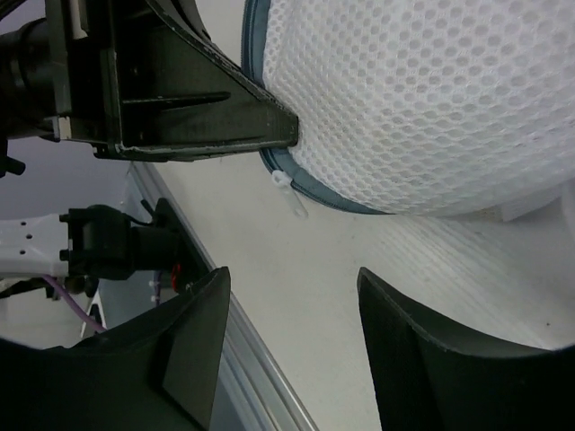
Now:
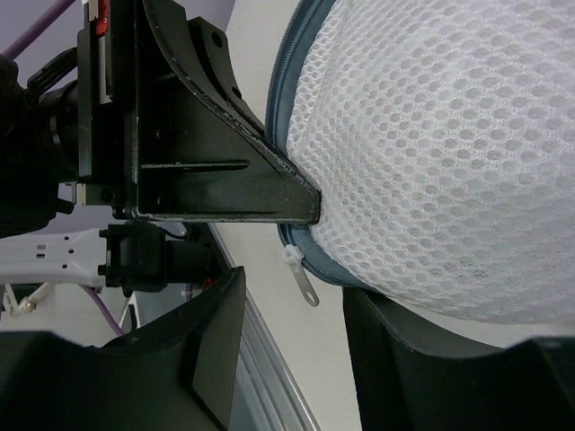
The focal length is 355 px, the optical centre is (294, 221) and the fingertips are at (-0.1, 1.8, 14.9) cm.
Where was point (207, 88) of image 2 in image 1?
[183, 25]
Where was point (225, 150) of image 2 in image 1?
[205, 83]
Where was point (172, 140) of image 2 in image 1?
[150, 78]
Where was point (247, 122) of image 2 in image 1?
[224, 58]
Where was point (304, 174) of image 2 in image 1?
[281, 102]
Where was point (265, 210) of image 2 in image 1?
[248, 136]
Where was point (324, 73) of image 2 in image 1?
[291, 4]
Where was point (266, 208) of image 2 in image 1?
[249, 134]
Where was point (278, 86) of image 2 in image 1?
[250, 21]
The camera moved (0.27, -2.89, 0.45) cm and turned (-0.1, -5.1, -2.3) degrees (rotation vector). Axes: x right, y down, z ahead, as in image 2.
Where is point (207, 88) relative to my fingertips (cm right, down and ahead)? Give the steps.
Same point in image 1: (183, 25)
Lens distortion: small
With the camera's turn undone = (183, 25) rotated by (0.1, 5.1, 2.3) degrees = (224, 25)
Disparity in y = 25 - 88 = -63 px
Pixels from centre = 25 - 221 = -196 px
Depth = (focal length * move down - pixels from centre * move ahead) / disparity = (355 * (-2.89) - (-196) * 0.45) / (-63) = (-1025.95 - (-88.2)) / (-63) = -937.75 / (-63) = 14.9 cm
Right of the camera = (x - centre x) * depth / focal length = (207 - 294) * 14.9 / 355 = -3.7 cm
Down from the camera = (y - centre y) * depth / focal length = (88 - 221) * 14.9 / 355 = -5.6 cm
Offset = (right, down, depth) - fingertips = (-3.7, -5.6, 14.9) - (-0.1, 1.8, 14.9) = (-3.6, -7.4, 0.0) cm
Between the fingers? no
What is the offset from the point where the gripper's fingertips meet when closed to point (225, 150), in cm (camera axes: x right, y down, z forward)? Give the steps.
Same point in image 1: (205, 83)
Lens distortion: small
With the camera's turn undone = (205, 83) rotated by (0.1, 5.1, 2.3) degrees = (243, 82)
Disparity in y = 82 - 150 = -68 px
Pixels from centre = 82 - 221 = -139 px
Depth = (focal length * move down - pixels from centre * move ahead) / disparity = (355 * (-2.89) - (-139) * 0.45) / (-68) = (-1025.95 - (-62.55)) / (-68) = -963.4 / (-68) = 14.2 cm
Right of the camera = (x - centre x) * depth / focal length = (225 - 294) * 14.2 / 355 = -2.8 cm
Down from the camera = (y - centre y) * depth / focal length = (150 - 221) * 14.2 / 355 = -2.8 cm
Offset = (right, down, depth) - fingertips = (-2.8, -2.8, 14.2) - (-0.1, 1.8, 14.9) = (-2.7, -4.6, -0.7) cm
Between the fingers? no
